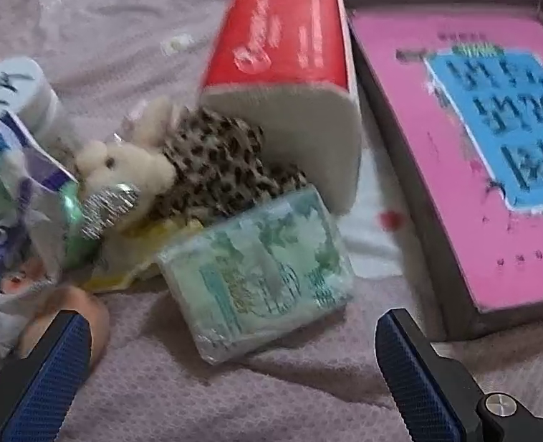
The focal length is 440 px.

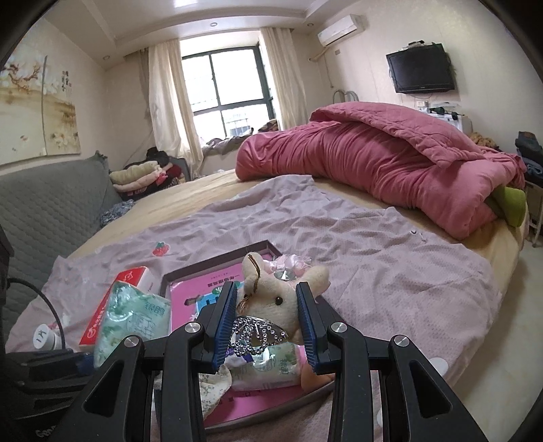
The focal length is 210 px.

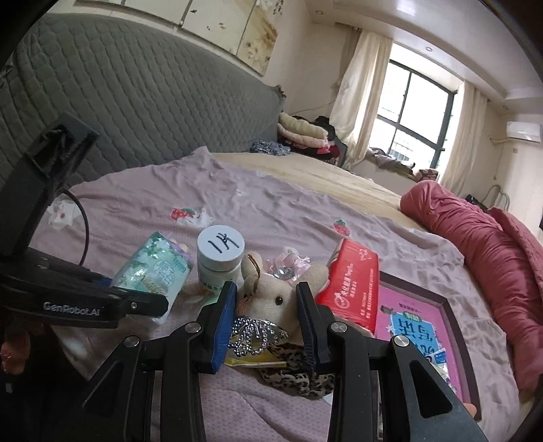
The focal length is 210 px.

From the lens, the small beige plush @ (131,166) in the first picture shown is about 19.3 cm away.
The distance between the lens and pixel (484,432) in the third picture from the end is 7.2 cm.
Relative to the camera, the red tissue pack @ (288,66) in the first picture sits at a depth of 19.3 cm.
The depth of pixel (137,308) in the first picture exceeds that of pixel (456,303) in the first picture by 3.2 cm.
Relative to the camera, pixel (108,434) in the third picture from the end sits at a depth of 18.4 cm.
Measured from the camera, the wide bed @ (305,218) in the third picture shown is 53.5 cm away.
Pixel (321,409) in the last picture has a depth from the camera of 15.1 cm.
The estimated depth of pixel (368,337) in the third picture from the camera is 7.2 cm.
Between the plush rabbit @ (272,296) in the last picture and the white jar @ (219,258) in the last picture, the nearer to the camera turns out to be the plush rabbit.
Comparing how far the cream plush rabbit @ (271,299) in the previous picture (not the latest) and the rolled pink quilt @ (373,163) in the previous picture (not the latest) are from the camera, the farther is the rolled pink quilt.
